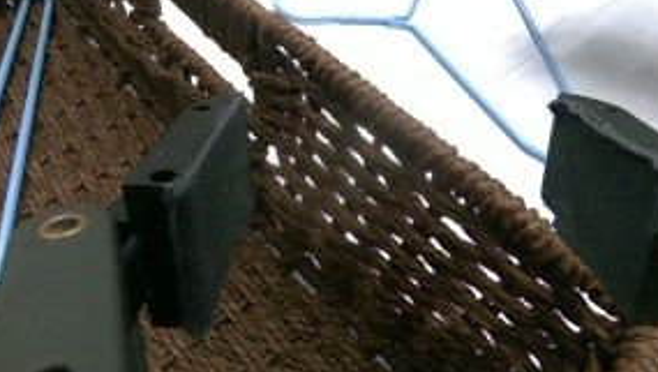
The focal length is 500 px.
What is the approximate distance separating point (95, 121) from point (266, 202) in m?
0.12

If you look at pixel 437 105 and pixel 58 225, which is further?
pixel 437 105

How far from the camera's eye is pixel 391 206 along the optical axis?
6.23 inches

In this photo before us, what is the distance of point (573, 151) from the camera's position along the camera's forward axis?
98 mm

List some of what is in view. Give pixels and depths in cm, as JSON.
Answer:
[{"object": "basket wall", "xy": [386, 128], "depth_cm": 14.5}]

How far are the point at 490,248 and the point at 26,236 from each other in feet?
0.35

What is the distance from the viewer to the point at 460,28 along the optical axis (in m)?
0.36

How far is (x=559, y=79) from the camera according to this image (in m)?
0.34

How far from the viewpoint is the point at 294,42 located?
0.530 ft

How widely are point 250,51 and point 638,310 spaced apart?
0.14m

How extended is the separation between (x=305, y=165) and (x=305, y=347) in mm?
79

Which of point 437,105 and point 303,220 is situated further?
point 437,105

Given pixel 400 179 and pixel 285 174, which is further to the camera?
pixel 285 174

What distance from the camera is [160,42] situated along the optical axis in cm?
23.6

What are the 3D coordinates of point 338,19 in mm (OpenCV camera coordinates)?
(7, -118, 353)

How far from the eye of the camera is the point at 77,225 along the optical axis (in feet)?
0.25

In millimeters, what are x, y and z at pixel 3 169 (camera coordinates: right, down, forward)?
(-155, -8, 249)

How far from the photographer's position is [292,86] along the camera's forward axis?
172mm
